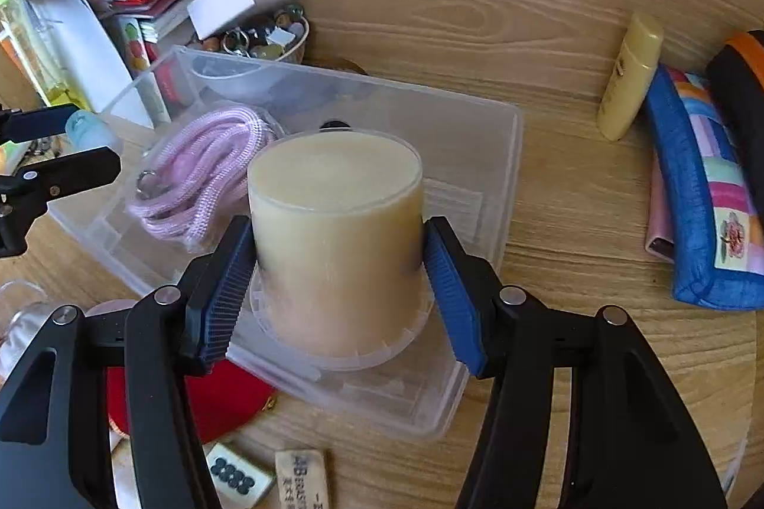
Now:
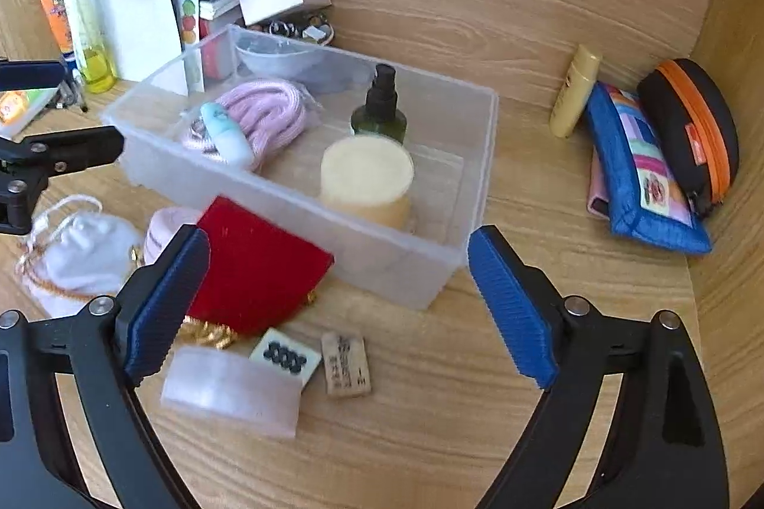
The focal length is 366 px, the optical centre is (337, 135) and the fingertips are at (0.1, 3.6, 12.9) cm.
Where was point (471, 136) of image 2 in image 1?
[489, 159]
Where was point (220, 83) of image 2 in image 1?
[183, 112]
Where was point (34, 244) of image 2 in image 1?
out of view
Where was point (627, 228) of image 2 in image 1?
[694, 297]
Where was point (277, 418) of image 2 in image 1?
out of view
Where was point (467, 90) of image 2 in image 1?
[480, 108]
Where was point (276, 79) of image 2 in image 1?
[237, 106]
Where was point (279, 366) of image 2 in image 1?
[226, 484]
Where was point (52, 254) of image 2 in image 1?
[3, 352]
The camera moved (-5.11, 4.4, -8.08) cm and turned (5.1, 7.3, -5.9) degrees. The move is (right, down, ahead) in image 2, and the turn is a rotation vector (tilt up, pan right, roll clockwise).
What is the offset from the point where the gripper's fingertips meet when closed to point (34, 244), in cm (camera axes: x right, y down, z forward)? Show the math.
Same point in image 1: out of view, so can't triangulate
Depth ~ 15.5 cm
Right of the camera ~ -18.1 cm
Down from the camera ~ 6.6 cm
From the fingertips = (right, down, depth) - fingertips = (-18.1, 6.6, 15.5) - (0.1, 3.6, 12.9) = (-18.2, 3.0, 2.6) cm
If I closed now, would that point be between the fingertips? no
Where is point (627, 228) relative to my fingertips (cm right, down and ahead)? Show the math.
Same point in image 1: (694, 297)
Lens distortion: too large to triangulate
Depth ~ 20.1 cm
Right of the camera ~ 21.5 cm
Down from the camera ~ 6.9 cm
From the fingertips = (right, down, depth) - fingertips = (21.5, 6.9, 20.1) - (0.1, 3.6, 12.9) = (21.4, 3.3, 7.2) cm
If I closed now, would that point be between the fingertips? no
